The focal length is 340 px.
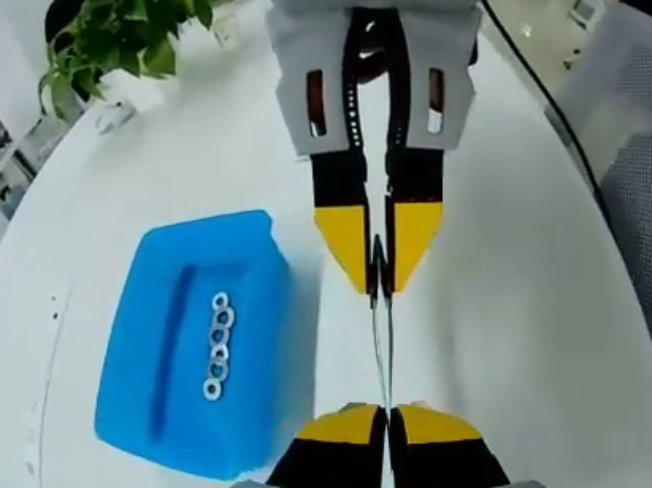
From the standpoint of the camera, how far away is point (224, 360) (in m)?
0.219

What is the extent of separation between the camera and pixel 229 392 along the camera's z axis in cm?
20.7

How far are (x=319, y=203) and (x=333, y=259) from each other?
11.9cm

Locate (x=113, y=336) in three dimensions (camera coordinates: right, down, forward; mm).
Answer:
(-156, 63, 199)

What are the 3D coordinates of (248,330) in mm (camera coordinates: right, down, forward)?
(-45, 48, 184)

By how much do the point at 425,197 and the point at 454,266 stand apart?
0.348 feet

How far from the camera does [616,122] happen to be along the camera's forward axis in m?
0.219

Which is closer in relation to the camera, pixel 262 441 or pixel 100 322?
pixel 262 441

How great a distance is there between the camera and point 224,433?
19.0cm

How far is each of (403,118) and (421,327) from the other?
0.134 m

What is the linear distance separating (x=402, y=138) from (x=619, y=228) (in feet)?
0.883

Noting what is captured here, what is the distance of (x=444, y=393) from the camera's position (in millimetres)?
173

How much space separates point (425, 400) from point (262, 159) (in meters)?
0.283

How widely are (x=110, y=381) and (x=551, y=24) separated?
3.461 metres

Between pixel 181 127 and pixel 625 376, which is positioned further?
pixel 181 127

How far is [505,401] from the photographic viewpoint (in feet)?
0.520

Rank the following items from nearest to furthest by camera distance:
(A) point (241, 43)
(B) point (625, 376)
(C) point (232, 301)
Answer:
(B) point (625, 376) → (C) point (232, 301) → (A) point (241, 43)

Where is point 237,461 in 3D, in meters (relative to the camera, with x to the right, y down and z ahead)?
(-0.049, 0.106, 0.137)

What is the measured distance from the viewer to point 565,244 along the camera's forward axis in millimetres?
201

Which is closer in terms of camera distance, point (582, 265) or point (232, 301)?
point (582, 265)

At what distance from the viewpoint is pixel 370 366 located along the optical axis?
0.196m

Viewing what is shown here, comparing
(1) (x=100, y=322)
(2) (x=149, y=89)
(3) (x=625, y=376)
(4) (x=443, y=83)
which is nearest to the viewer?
(4) (x=443, y=83)

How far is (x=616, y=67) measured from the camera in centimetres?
19.5
